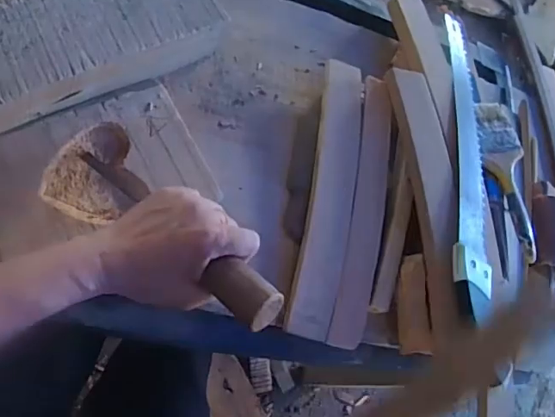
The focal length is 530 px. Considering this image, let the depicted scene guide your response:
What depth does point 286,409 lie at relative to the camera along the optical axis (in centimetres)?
120.5

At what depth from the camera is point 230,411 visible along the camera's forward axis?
3.611 feet

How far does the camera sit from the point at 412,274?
58.0 cm

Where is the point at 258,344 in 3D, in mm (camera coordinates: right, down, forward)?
(-15, 137, 536)

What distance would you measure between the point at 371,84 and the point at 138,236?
1.280ft

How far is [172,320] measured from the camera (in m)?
0.490

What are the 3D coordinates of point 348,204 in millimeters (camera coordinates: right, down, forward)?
(79, -4, 584)

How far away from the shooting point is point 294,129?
0.606 metres

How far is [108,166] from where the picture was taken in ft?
1.609

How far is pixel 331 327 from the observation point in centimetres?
54.7

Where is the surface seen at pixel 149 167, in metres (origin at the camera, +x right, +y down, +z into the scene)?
(-0.126, -0.040, 0.510)

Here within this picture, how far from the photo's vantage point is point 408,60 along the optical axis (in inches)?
27.65

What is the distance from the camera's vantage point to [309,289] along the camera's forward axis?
545 mm
